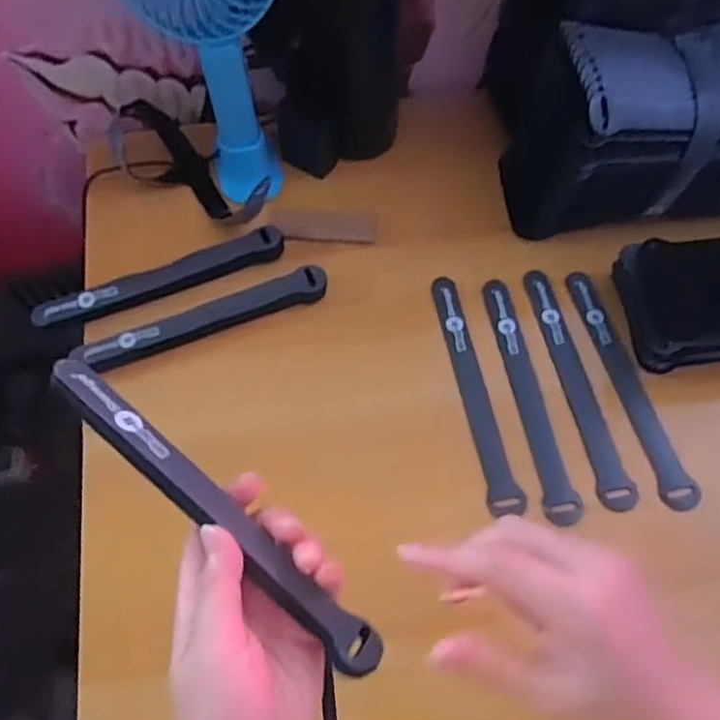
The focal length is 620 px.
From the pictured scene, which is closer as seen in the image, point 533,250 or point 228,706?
point 228,706

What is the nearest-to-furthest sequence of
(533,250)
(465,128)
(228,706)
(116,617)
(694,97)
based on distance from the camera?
(228,706) → (116,617) → (694,97) → (533,250) → (465,128)

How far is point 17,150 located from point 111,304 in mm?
246

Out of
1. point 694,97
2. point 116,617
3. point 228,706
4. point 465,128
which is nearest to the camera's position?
point 228,706

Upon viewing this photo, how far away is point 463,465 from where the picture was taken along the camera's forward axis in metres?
0.447

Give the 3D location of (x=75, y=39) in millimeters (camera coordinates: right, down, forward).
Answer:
(-241, -263, 575)

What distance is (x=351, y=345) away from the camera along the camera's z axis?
50.3 cm

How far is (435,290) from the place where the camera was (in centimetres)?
52.0

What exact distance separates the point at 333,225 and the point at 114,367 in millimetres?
218

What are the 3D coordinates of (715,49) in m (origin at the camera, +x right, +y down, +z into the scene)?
(0.264, -0.223, 0.511)

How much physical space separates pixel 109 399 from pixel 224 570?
0.101 meters

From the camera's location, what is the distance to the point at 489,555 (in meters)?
0.252

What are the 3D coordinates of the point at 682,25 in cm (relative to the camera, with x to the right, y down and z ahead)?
(25.0, -25.2, 53.7)

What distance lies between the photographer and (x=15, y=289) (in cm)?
91.4

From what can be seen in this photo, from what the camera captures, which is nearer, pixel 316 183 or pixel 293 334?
pixel 293 334

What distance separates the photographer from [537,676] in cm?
23.5

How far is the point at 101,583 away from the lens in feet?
1.338

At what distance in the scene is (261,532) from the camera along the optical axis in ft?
0.926

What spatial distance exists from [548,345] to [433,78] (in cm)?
31.3

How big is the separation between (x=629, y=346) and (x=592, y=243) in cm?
10.2

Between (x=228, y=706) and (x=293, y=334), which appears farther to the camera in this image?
(x=293, y=334)

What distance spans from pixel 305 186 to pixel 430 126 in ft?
0.474

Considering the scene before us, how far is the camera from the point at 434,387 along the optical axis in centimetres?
47.6
